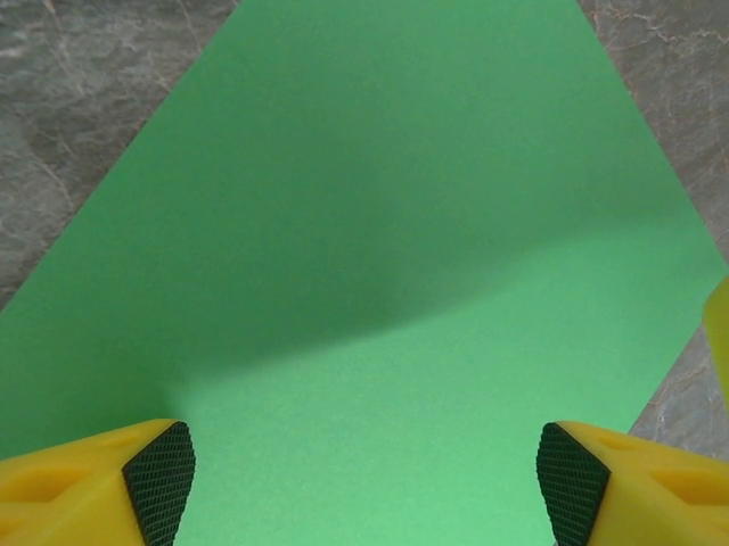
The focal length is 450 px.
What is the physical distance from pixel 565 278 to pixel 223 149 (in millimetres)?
105

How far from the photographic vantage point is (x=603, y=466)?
0.232ft

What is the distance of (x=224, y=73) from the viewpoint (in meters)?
0.085

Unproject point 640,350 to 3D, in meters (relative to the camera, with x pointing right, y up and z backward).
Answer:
(0.103, -0.028, -0.162)

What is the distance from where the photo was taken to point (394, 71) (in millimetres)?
98

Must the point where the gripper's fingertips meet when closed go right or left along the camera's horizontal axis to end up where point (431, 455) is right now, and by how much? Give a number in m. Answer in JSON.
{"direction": "right", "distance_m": 0.020}

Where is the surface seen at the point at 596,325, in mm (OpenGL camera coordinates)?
(79, -17, -148)

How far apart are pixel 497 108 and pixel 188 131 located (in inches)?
2.90

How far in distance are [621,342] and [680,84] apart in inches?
3.36

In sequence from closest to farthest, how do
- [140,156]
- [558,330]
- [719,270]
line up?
[140,156]
[558,330]
[719,270]

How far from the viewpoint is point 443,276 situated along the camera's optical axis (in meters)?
0.117

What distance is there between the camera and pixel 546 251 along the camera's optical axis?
13.0cm

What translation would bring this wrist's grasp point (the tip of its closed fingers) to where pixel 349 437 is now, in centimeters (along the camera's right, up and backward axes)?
(-0.4, -0.8, -2.3)

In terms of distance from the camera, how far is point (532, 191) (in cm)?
12.3

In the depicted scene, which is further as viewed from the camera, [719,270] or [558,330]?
[719,270]

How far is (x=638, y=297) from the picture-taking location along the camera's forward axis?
0.505 ft

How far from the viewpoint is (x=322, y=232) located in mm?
101

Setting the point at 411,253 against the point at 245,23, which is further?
the point at 411,253

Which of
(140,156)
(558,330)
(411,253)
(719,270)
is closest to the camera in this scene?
(140,156)

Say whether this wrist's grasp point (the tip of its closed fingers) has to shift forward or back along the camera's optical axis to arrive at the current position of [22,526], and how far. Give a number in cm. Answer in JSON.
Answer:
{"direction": "back", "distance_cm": 3.8}

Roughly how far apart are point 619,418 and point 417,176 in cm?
12.8

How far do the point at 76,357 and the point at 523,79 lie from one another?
0.120 meters

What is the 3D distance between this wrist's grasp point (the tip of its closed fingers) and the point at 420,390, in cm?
3.4

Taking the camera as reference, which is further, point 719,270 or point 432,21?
point 719,270

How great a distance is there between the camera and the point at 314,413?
0.111 meters

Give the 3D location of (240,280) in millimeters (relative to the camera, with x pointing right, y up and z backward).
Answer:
(-25, -1, -96)
